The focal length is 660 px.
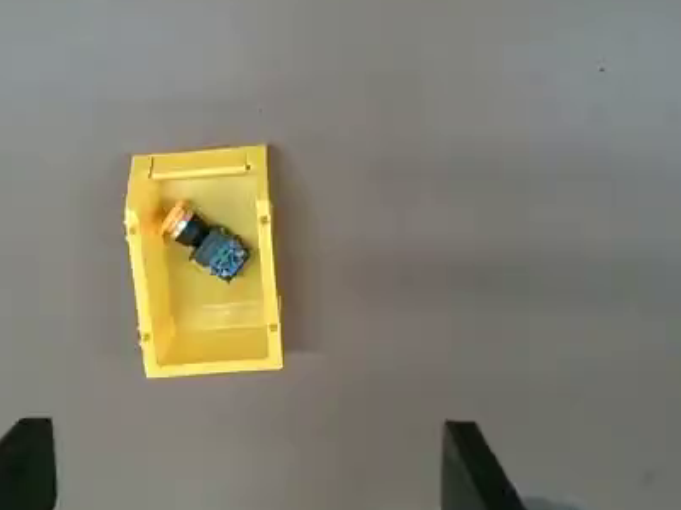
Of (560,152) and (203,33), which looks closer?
(203,33)

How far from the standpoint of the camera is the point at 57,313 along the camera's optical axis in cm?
59.9

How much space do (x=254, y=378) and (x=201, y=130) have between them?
0.238m

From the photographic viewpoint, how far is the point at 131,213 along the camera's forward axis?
507mm

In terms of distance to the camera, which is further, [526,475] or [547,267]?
[526,475]

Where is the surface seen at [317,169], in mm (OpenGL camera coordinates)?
(-21, 77, -586)

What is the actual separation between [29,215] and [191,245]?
153mm

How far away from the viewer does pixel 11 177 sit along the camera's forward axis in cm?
56.6

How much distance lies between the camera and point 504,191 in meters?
0.605

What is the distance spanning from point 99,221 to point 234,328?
157 millimetres

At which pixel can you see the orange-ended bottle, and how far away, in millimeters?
[208, 242], 567 millimeters

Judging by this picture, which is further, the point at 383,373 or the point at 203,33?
the point at 383,373

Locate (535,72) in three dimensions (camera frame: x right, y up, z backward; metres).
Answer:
(0.169, 0.160, -0.581)

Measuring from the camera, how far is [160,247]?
57.2cm

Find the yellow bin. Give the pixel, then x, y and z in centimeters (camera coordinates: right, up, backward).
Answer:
(213, 335), at (-11.6, -7.3, -59.7)

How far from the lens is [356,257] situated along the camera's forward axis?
608mm

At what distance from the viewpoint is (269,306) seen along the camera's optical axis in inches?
20.98

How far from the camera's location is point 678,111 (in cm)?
60.0

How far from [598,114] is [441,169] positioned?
0.145m
